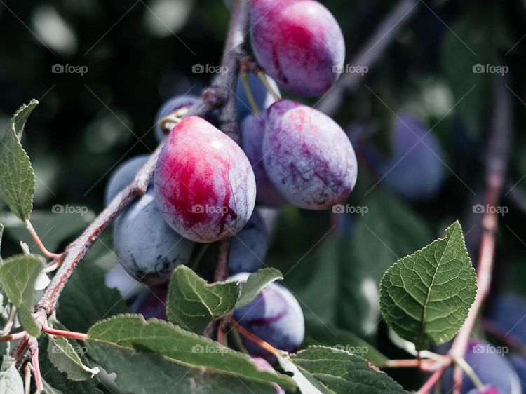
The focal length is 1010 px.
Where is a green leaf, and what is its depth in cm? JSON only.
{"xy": [176, 347], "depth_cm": 31.8}
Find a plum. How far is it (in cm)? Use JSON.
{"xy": [203, 182], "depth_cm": 33.8}
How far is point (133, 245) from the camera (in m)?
0.356
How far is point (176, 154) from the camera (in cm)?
33.9
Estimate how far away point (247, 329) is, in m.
0.374
